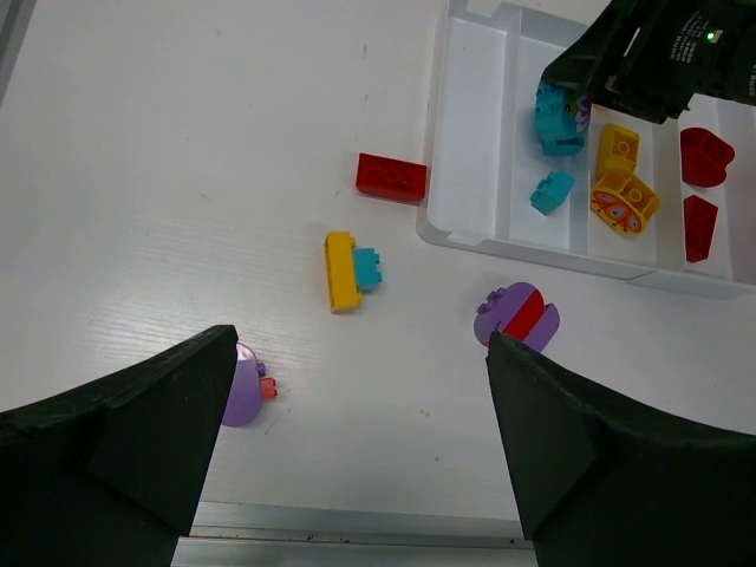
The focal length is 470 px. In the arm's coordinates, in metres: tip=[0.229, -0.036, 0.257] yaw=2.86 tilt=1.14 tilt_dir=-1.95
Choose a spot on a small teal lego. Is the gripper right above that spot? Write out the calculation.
Small teal lego: at (552, 191)
Spot straight below the gripper: (306, 379)
Gap right in the image: about 0.219 m
Gap up in the image: about 0.176 m
Image right, in the arm's axes = (cos(yaw), sin(yaw)) = (cos(2.86), sin(2.86)) = (-0.961, 0.278)
Image up, in the arm's axes = (-sin(yaw), cos(yaw)) = (-0.278, -0.961)
Move = gap right * image right + gap up * image up = 0.219 * (-0.961, 0.278) + 0.176 * (-0.278, -0.961) = (-0.259, -0.108) m
Target = tip + move = (0.229, -0.036) + (-0.259, -0.108) = (-0.030, -0.144) m
Distance to move = sqrt((-0.259)^2 + (-0.108)^2) = 0.281 m
Lined up (within 0.02 m)? 0.281 >= 0.02, so no
